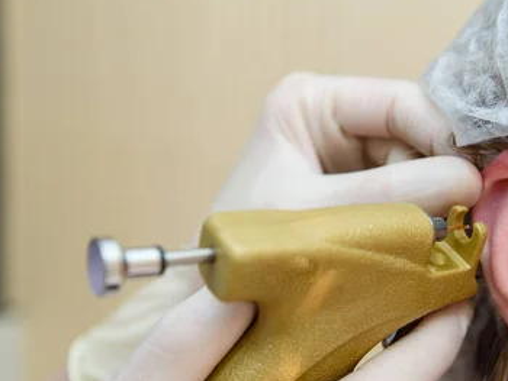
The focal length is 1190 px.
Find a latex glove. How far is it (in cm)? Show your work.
Location: (304, 173)
Edge pixels: (68, 352), (428, 100)
Size in the image = sqrt((428 - 68)^2 + (352 - 100)^2) = 439 px
Real size: about 16.2 cm
Distance from the camera = focal length * real size / size in the image = 1190 * 16.2 / 439 = 43.9 cm
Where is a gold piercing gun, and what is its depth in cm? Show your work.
Location: (305, 296)
Edge pixels: (96, 293), (485, 238)
Size in the image = sqrt((485 - 96)^2 + (293 - 238)^2) = 393 px
Real size: about 12.1 cm
Distance from the camera = focal length * real size / size in the image = 1190 * 12.1 / 393 = 36.6 cm
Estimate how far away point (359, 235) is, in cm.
35.8
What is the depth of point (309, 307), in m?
0.359
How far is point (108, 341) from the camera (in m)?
0.479
